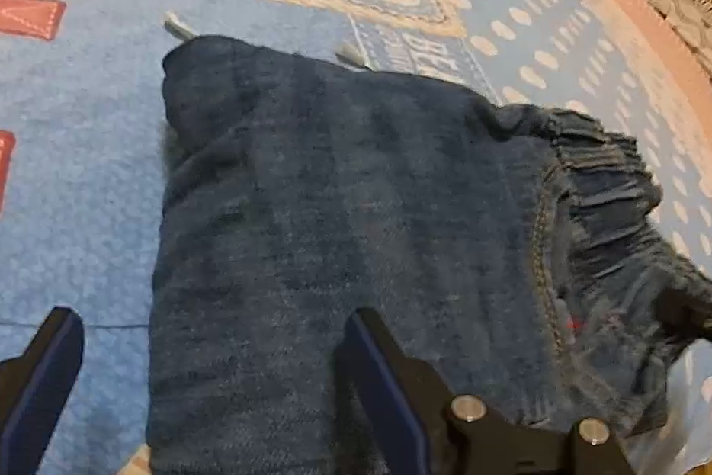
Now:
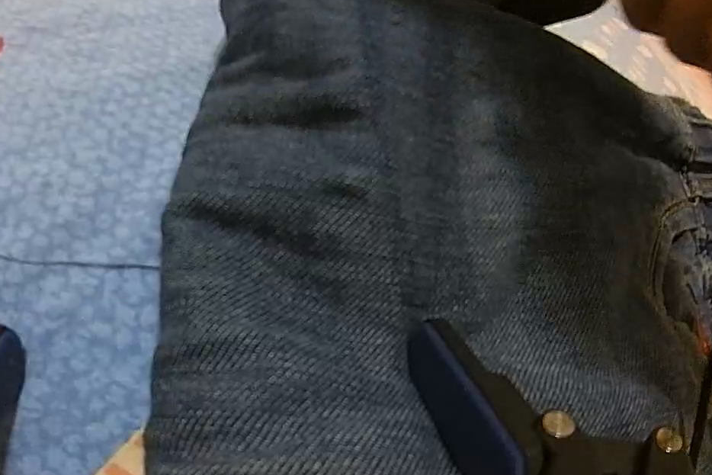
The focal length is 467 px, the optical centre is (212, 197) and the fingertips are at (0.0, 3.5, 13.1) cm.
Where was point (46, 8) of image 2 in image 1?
[45, 98]
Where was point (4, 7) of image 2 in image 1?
[9, 98]
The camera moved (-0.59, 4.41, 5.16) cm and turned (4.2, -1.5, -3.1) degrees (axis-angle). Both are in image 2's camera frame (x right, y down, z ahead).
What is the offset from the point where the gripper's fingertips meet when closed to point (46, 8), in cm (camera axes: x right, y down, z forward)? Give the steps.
In image 1: (45, 98)
Lens distortion: too large to triangulate
Estimated depth ≈ 18.8 cm
Right of the camera ≈ -7.5 cm
Down from the camera ≈ -8.5 cm
Offset = (right, down, depth) - fingertips = (-7.5, -8.5, 18.8) - (0.0, 3.5, 13.1) = (-7.5, -12.0, 5.7) cm
Between the fingers? no
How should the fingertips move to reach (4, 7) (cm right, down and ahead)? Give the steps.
In image 1: (9, 98)
Lens distortion: too large to triangulate
Estimated depth ≈ 18.2 cm
Right of the camera ≈ -9.3 cm
Down from the camera ≈ -8.5 cm
Offset = (right, down, depth) - fingertips = (-9.3, -8.5, 18.2) - (0.0, 3.5, 13.1) = (-9.3, -12.0, 5.1) cm
Between the fingers? no
